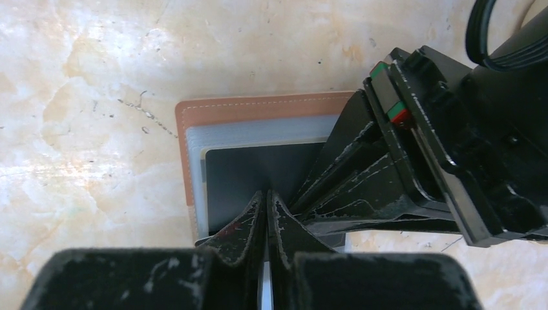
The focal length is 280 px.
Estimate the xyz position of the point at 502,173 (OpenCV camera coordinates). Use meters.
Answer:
(0.064, 0.005, 0.078)

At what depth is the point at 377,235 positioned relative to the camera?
209mm

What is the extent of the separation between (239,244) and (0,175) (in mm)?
126

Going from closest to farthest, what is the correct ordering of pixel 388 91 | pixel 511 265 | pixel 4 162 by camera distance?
pixel 388 91 < pixel 4 162 < pixel 511 265

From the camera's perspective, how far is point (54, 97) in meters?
0.125

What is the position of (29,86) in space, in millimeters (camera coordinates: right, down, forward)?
(-107, -31, 121)

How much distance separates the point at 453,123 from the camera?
0.092m

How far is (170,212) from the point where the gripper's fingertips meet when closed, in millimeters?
56

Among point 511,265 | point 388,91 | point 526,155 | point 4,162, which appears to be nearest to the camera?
point 526,155

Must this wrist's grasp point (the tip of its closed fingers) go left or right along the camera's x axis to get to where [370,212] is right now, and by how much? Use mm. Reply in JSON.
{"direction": "right", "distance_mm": 39}

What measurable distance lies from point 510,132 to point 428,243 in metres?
0.172

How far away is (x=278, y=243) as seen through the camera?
3.12 inches

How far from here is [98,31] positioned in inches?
4.86

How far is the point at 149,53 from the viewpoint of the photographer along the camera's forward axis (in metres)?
0.132

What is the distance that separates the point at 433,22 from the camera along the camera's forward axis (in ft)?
0.573

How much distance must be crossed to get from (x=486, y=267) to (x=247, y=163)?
274 mm

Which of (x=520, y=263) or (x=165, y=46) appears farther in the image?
(x=520, y=263)

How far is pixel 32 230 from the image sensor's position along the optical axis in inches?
5.37

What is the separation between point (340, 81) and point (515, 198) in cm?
11.1

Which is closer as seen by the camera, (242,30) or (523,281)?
(242,30)

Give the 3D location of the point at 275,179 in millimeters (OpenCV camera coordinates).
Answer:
(1, 12, 147)

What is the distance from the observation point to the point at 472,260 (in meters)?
0.256

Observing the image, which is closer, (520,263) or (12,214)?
(12,214)

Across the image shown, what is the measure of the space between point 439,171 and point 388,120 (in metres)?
0.028

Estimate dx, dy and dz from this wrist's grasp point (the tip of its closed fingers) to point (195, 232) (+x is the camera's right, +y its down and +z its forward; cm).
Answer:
(-4.2, 2.4, 1.4)

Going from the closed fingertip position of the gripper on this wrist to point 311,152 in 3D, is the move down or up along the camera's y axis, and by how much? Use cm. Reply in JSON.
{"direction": "up", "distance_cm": 2.3}

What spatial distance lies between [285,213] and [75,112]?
0.108 m
